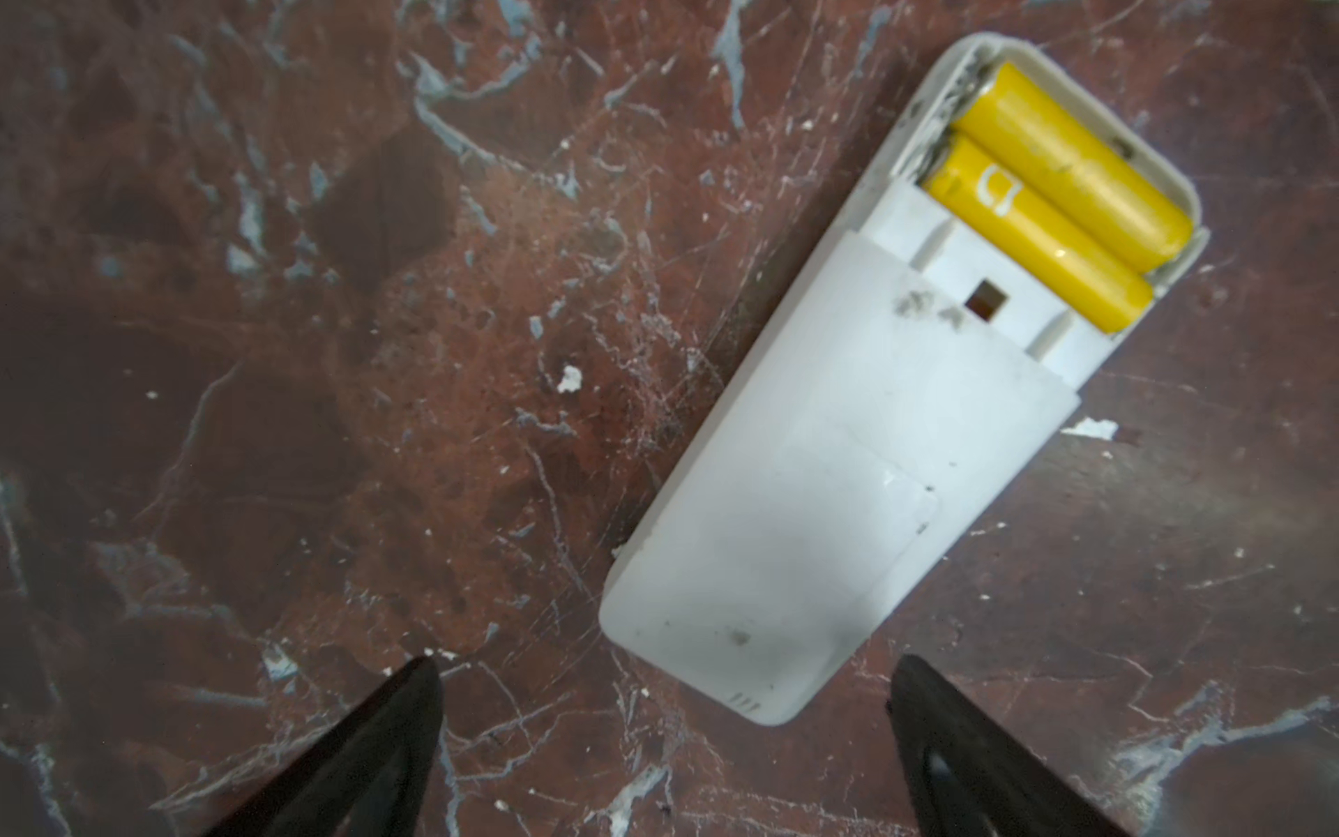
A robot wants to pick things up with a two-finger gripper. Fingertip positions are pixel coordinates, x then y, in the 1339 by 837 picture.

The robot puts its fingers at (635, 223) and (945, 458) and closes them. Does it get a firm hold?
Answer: No

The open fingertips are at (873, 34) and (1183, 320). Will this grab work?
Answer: No

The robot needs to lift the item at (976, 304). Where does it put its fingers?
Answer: [[695, 322], [982, 525]]

